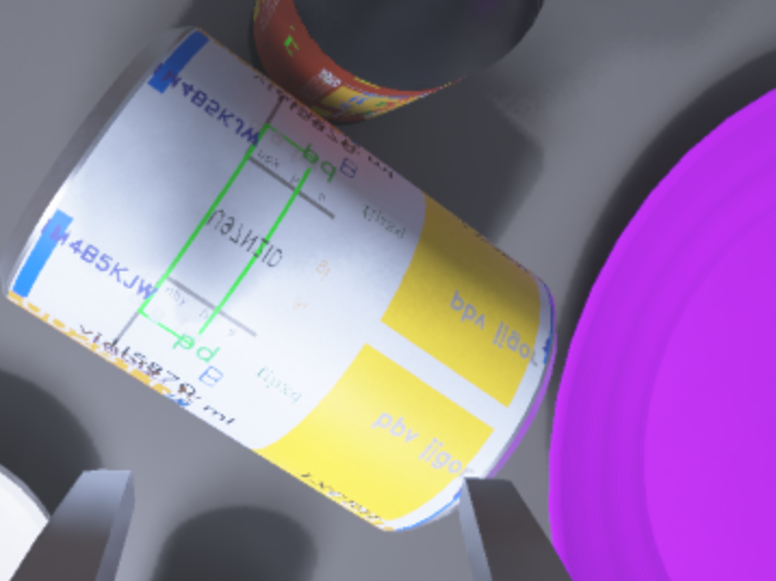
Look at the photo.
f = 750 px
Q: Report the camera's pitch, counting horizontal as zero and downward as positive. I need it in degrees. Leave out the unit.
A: 72
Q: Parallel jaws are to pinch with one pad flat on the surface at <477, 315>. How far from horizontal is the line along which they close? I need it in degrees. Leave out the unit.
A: 63
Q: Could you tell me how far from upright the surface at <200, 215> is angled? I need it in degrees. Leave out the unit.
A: 86
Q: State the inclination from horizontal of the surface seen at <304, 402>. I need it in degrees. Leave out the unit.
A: 28
